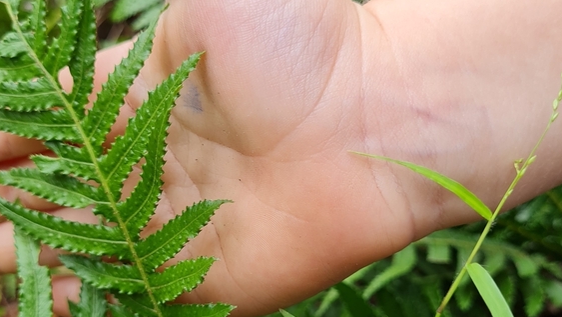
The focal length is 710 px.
(1) how long the grass blade located at (438, 182) is? Measure in cm. Answer in a sentence.
Solution: I'd say 3.3 cm.
(2) Estimate how far from the lens the grass blade located at (438, 182) is. Measure in cm. Tell me briefly.
Solution: Close to 15.9 cm.
